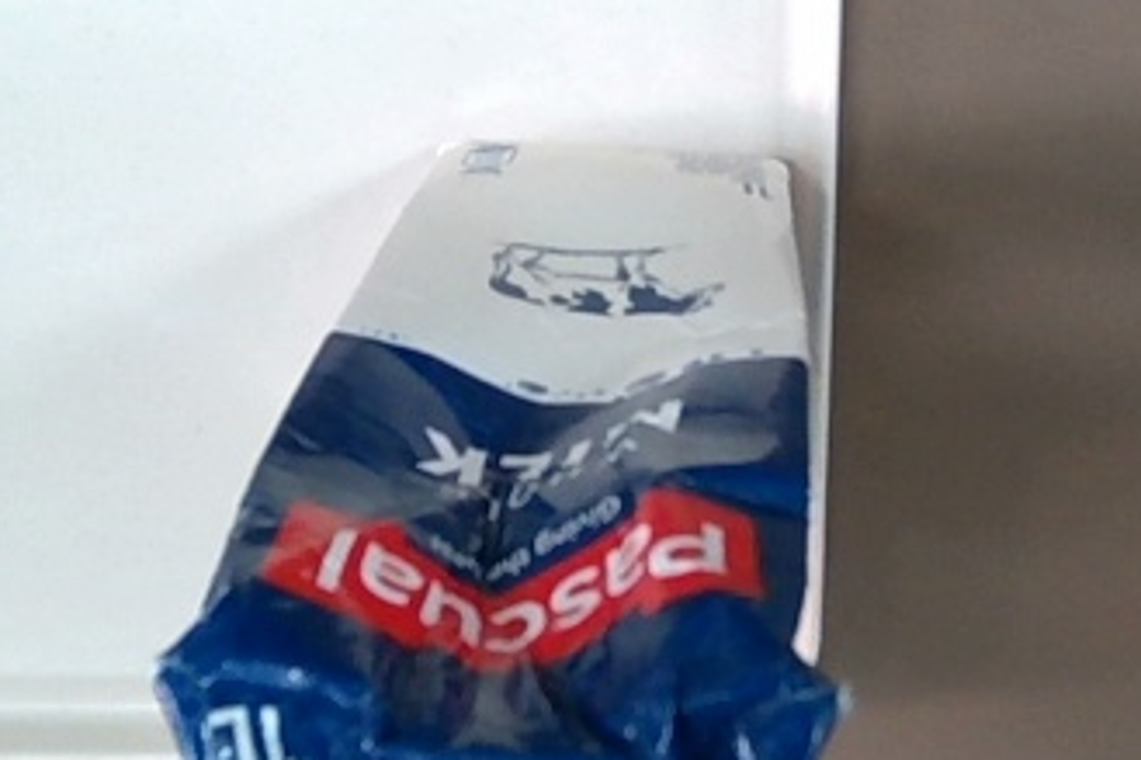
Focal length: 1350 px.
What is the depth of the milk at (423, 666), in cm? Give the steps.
Physical size ~ 5.7 cm
Opposite edges: (161, 670), (806, 661)
Size in the image = sqrt((806 - 161)**2 + (670 - 661)**2) = 645 px
Depth = focal length * physical size / size in the image = 1350 * 5.7 / 645 = 11.9 cm
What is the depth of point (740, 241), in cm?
23.6
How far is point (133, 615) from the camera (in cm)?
33.2
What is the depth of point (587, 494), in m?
0.149
